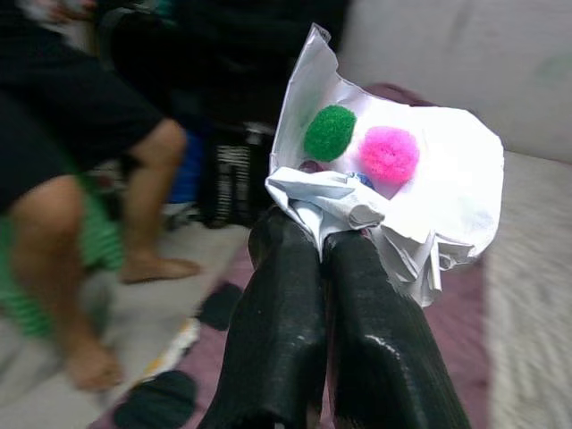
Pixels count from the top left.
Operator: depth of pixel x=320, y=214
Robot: about 9.0 centimetres
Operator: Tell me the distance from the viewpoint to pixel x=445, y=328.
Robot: about 51.4 centimetres
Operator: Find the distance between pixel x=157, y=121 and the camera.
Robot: about 89.2 centimetres
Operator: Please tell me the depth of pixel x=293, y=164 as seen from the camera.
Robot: about 11.2 centimetres
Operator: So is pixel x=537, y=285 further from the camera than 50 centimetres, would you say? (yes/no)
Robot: yes
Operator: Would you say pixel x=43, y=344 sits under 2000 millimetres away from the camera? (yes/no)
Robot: yes
